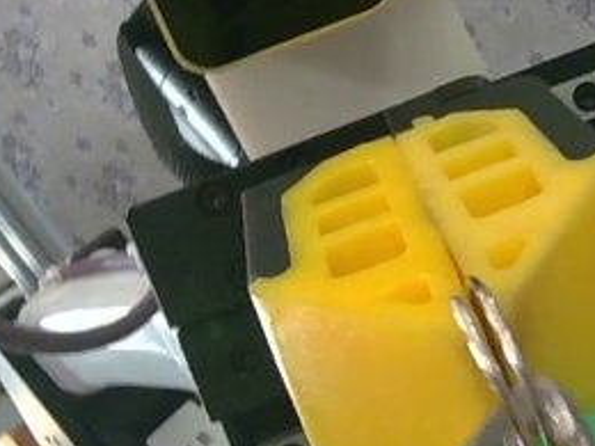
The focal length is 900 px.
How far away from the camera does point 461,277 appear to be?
10.0 centimetres

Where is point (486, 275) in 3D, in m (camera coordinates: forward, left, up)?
(0.096, -0.021, -0.006)

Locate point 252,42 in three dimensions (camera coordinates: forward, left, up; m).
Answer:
(0.162, 0.008, 0.032)

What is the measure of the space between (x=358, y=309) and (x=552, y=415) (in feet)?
0.088

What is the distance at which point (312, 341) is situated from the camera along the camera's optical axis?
0.347 feet

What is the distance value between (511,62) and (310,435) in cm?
58.9

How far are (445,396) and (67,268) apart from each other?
42.3 cm

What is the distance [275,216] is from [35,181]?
0.679 metres

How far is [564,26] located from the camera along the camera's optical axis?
25.22 inches

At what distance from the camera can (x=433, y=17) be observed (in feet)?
0.556

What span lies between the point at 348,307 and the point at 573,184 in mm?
32

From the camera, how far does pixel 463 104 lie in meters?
0.146

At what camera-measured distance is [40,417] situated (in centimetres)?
49.9

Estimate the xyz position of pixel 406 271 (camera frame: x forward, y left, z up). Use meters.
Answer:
(0.105, -0.013, -0.006)

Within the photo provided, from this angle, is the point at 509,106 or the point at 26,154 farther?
the point at 26,154

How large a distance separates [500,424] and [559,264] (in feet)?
0.069

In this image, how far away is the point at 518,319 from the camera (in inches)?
3.59

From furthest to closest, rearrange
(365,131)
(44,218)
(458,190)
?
(44,218) > (365,131) > (458,190)

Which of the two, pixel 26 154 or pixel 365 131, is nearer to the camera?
pixel 365 131

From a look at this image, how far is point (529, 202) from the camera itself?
0.107 metres

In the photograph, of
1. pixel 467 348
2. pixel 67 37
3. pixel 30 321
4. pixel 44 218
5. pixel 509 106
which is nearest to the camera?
pixel 467 348

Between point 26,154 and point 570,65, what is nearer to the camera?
point 570,65

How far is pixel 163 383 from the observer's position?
0.422 metres
